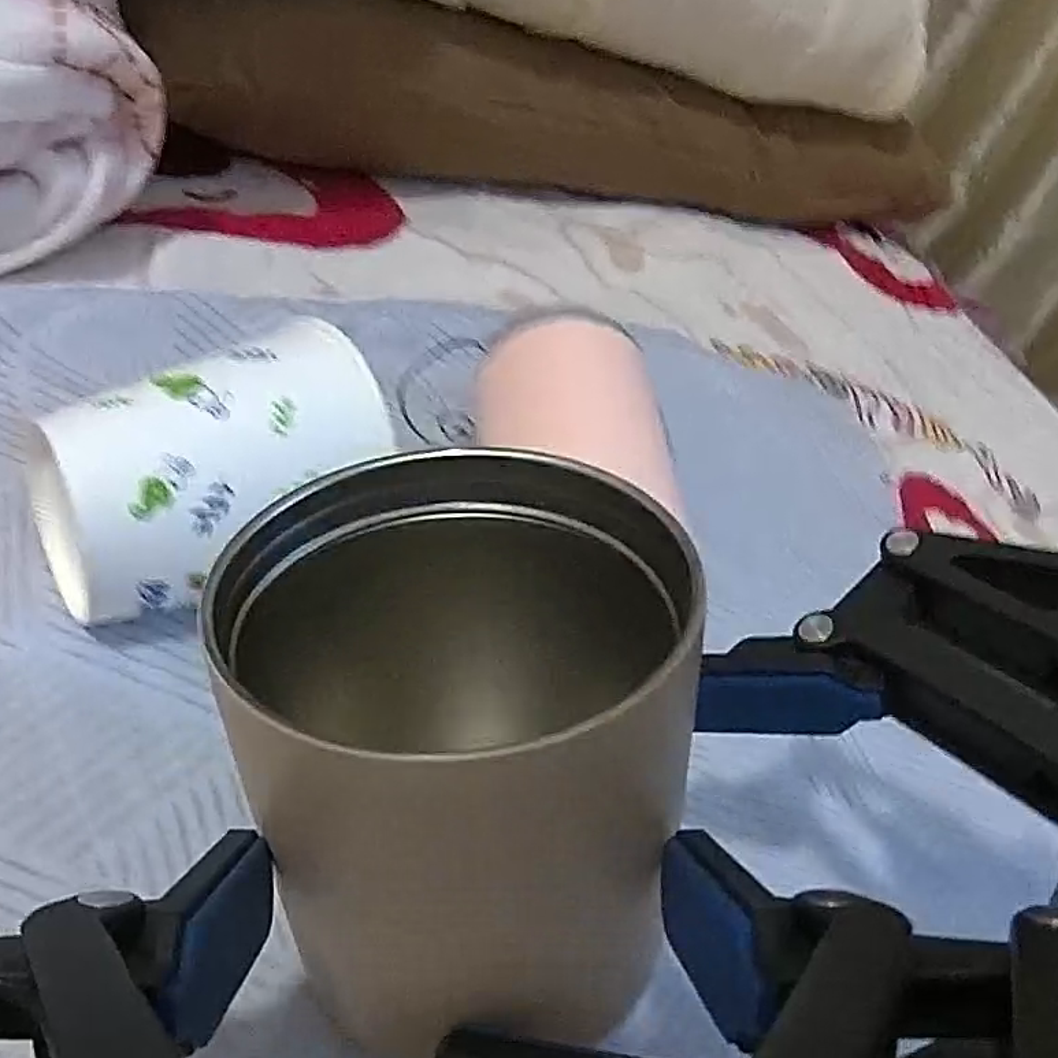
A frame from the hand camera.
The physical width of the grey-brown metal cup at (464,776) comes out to 6 centimeters.
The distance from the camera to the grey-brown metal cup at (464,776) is 12 centimeters.
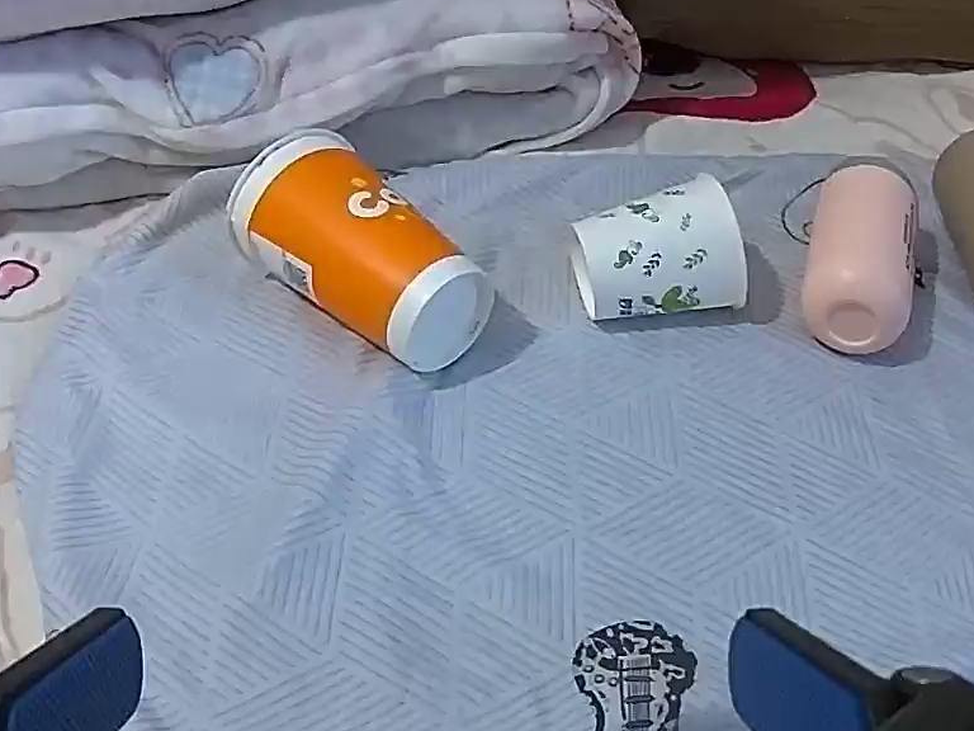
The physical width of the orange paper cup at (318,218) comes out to 7 centimeters.
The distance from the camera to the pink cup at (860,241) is 45 centimeters.
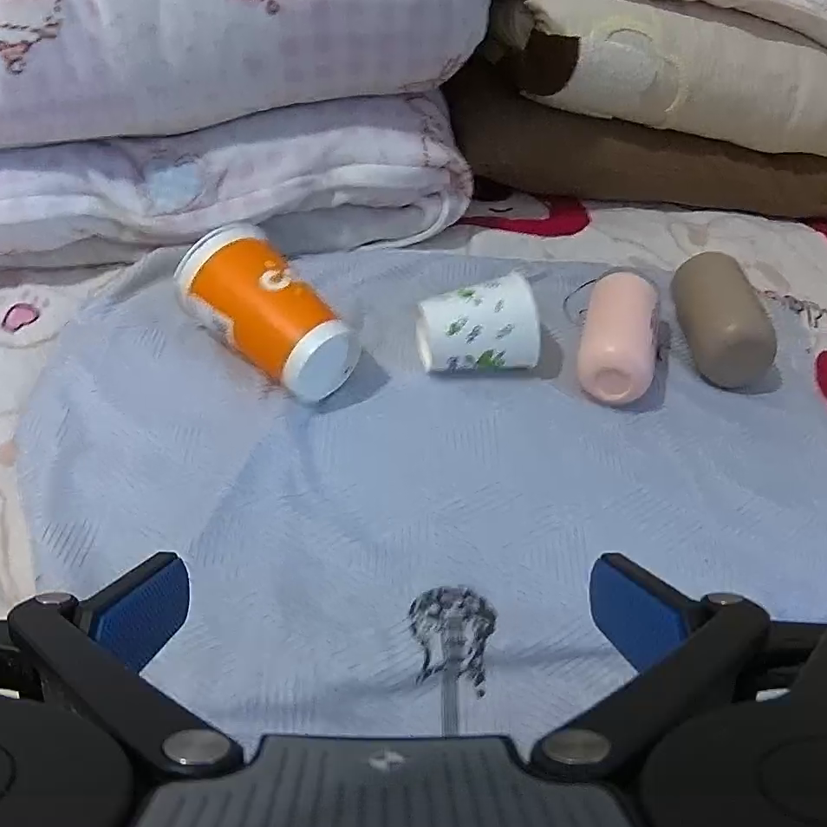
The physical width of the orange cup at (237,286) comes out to 7 centimeters.
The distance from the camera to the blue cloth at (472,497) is 42 centimeters.
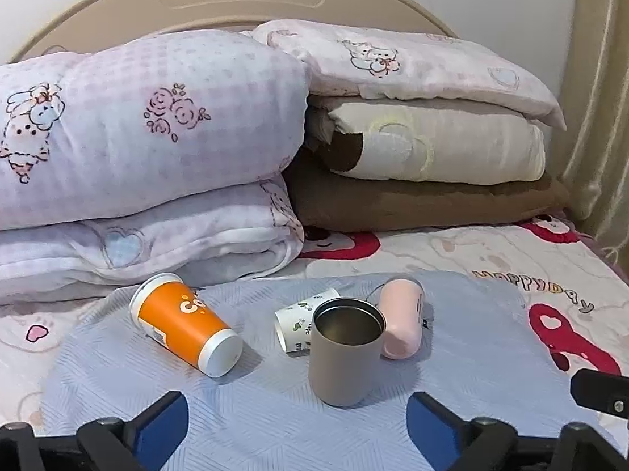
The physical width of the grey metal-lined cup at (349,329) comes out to 7 centimeters.
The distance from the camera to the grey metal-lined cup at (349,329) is 46 centimeters.
